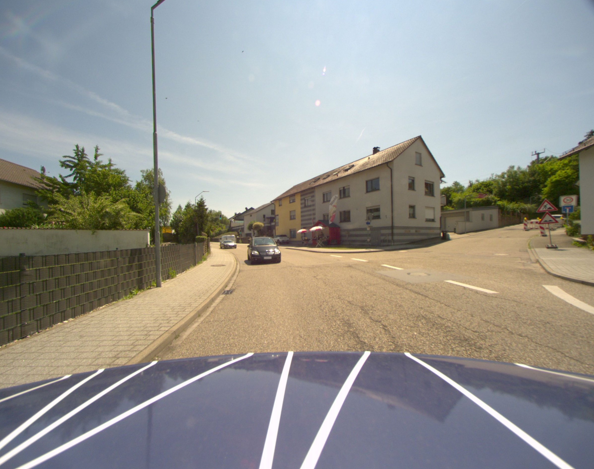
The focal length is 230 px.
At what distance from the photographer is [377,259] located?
44.8 feet

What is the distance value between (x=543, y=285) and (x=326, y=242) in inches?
754

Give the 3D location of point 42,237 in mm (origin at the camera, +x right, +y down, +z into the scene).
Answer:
(-15058, 160, 13000)

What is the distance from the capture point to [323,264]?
12.5m

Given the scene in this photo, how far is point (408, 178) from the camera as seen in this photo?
22117 millimetres

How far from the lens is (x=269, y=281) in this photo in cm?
841

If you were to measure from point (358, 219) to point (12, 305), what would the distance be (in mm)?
24021

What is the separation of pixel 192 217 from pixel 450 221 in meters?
34.0

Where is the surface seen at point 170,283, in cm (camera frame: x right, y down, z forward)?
(-446, 171, 781)

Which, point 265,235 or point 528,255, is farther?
point 265,235

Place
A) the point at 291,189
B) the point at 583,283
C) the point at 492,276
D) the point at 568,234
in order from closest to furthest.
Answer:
the point at 583,283 → the point at 492,276 → the point at 568,234 → the point at 291,189

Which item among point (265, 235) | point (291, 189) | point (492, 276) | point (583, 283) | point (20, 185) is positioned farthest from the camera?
point (265, 235)

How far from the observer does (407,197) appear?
72.0 ft

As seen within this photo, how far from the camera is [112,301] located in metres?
5.21

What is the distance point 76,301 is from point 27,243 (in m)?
14.5

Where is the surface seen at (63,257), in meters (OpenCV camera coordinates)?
(-14.02, 1.40, 13.20)

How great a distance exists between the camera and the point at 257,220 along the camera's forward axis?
190 ft

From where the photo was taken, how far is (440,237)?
25.2 meters

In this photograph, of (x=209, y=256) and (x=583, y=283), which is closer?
(x=583, y=283)

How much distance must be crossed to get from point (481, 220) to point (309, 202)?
76.8 ft

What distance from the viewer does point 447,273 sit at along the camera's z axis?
8.66 meters

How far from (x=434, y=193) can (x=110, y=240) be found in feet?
95.4

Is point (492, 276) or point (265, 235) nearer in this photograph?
point (492, 276)
